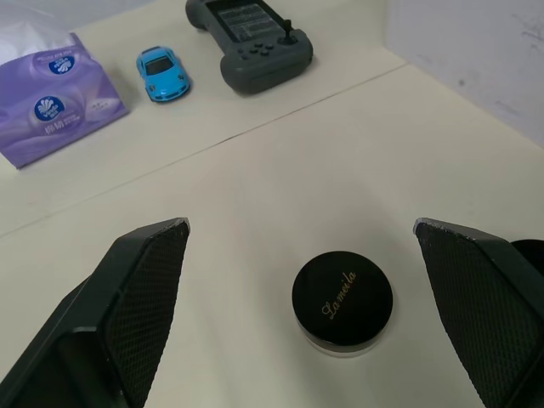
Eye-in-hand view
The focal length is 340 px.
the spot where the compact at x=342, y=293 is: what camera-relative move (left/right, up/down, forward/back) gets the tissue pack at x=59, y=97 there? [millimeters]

right by 234 millimetres, down by 144 millimetres, back by 142 millimetres

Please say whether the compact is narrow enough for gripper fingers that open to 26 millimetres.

no

